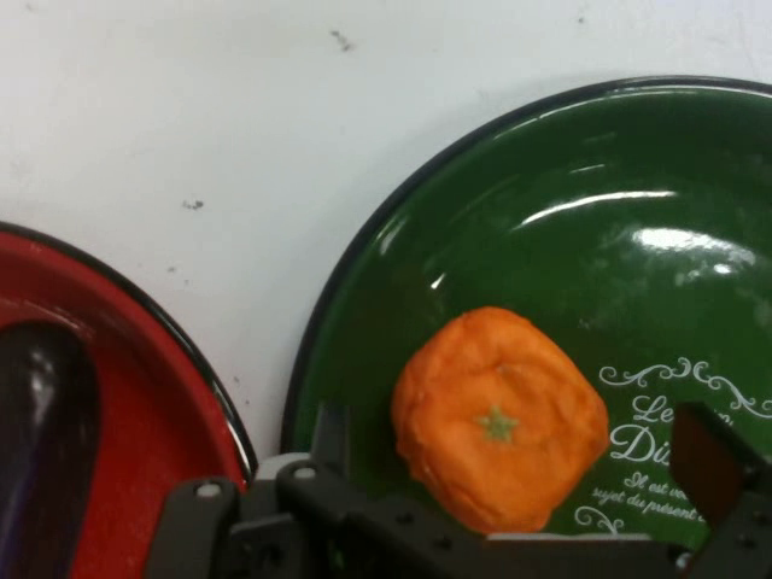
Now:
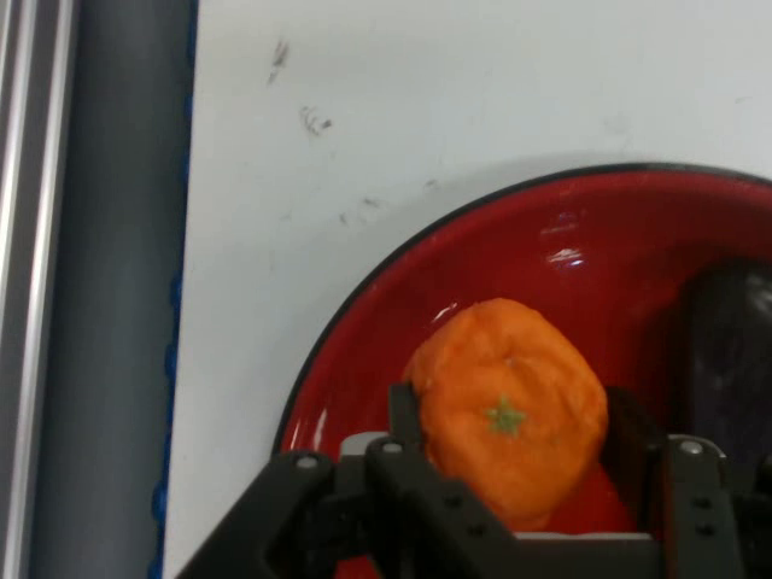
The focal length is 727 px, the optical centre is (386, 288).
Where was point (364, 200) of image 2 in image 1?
out of view
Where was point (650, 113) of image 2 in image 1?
[48, 164]
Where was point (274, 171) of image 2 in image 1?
out of view
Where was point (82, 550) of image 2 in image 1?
out of view
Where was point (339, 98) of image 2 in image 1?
out of view
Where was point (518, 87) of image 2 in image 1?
out of view
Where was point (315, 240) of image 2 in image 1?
out of view
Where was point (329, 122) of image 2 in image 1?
out of view
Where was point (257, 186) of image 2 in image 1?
out of view
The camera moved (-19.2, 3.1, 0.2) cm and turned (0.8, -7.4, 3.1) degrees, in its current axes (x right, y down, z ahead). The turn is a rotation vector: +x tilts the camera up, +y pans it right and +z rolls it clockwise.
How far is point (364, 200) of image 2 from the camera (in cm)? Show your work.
Match in image 1: out of view, so can't triangulate
Depth ≈ 30.3 cm
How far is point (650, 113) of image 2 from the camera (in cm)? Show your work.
Match in image 1: (48, 164)
Lens distortion: small
Corrected for the turn = (48, 164) rotated by (-0.8, 7.4, -3.1) degrees = (151, 195)
Disparity in x = 151 - 650 = -499 px
Pixels from centre = 151 - 386 = -235 px
Depth = (focal length · move right - pixels from centre · move ahead) / disparity = (727 · (-19.2) - (-235) · 0.2) / (-499) = (-13958.4 - (-47)) / (-499) = -13911.4 / (-499) = 27.9 cm
